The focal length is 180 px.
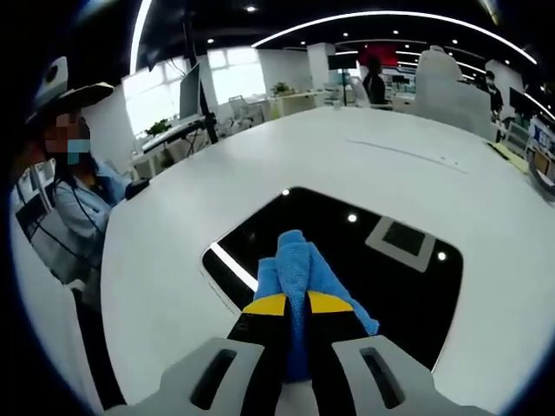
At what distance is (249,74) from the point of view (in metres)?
4.127

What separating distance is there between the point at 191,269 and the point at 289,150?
0.317 m

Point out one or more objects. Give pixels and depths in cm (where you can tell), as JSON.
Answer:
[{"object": "seated person", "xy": [74, 195]}, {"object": "dark rectangular mirror", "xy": [347, 251]}, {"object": "folded blue cleaning cloth", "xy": [299, 269], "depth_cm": 11.9}]

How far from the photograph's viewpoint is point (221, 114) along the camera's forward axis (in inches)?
164.60

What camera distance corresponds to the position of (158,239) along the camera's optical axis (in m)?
0.218

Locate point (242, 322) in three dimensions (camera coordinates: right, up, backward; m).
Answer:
(-0.021, -0.050, -0.070)

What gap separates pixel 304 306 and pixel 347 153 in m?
0.307

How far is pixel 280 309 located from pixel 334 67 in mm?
4140

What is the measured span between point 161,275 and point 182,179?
287 millimetres

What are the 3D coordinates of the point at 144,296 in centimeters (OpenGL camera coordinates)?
(-16.1, -9.4, -14.1)

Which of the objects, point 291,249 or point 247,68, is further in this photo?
point 247,68

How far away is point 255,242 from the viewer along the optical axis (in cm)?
18.0

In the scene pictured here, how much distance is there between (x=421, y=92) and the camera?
23.33 inches

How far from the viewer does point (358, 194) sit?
0.728 feet

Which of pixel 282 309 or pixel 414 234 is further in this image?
pixel 414 234

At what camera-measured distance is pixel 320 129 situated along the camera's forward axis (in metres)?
0.509

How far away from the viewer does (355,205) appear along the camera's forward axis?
19.7 cm

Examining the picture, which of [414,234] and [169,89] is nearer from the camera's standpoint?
[414,234]
